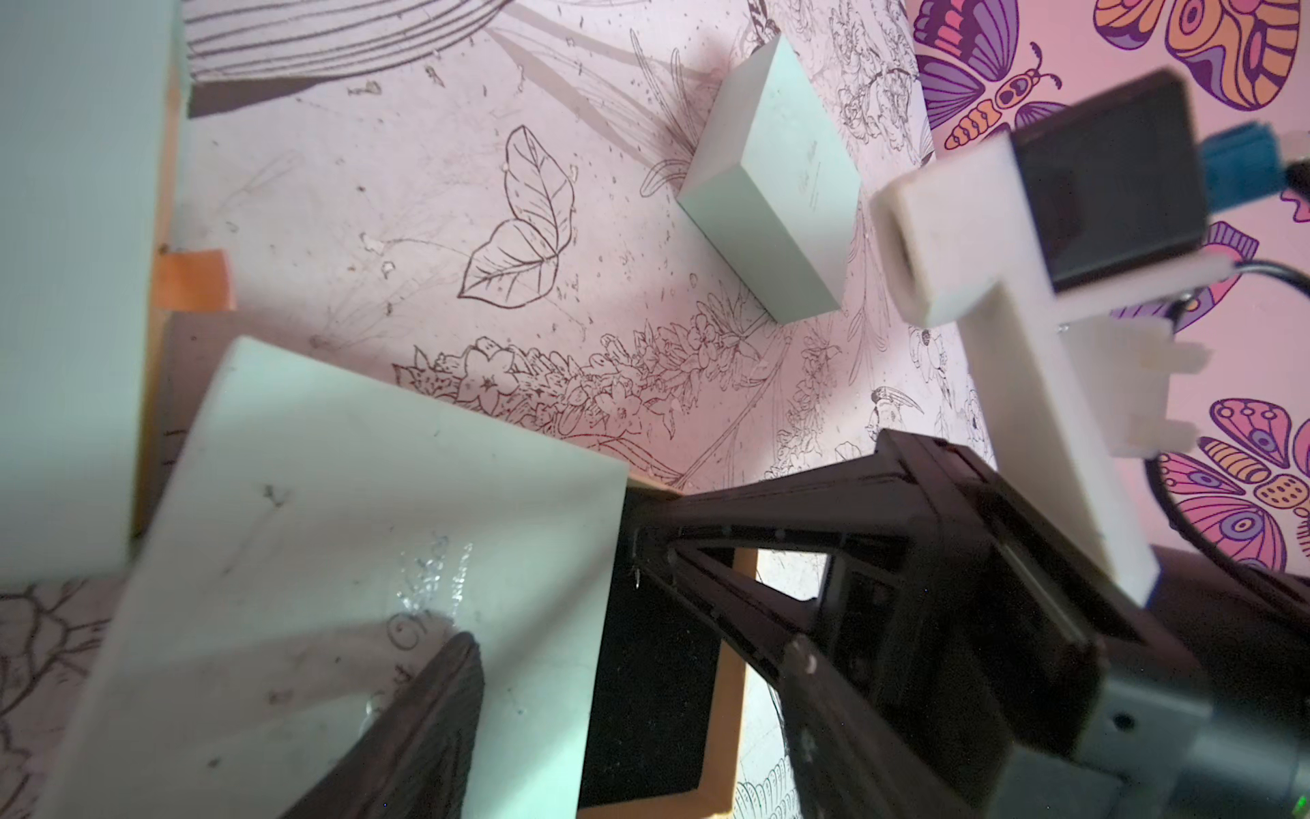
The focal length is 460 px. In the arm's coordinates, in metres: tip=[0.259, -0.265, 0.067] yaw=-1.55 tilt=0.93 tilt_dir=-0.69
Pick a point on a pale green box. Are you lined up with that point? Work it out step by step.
Pale green box: at (771, 189)
Where the gripper would land if lowered vertically: (569, 636)
Error right in the picture ≈ 0.096 m
Error up in the picture ≈ 0.154 m
Picture right, in the arm's axes = (cos(yaw), sin(yaw)) = (cos(-1.55), sin(-1.55)) = (0.021, -1.000)
Picture up, in the arm's axes = (-sin(yaw), cos(yaw)) = (1.000, 0.021)
Move = error right · picture right + error up · picture up = 0.096 · (0.021, -1.000) + 0.154 · (1.000, 0.021) = (0.156, -0.093) m
Target = tip + move = (0.259, -0.265) + (0.156, -0.093) = (0.415, -0.358) m
Length of the move = √(0.156² + (-0.093)²) = 0.182 m
Lined up (within 0.02 m)? 0.182 ≥ 0.02, so no
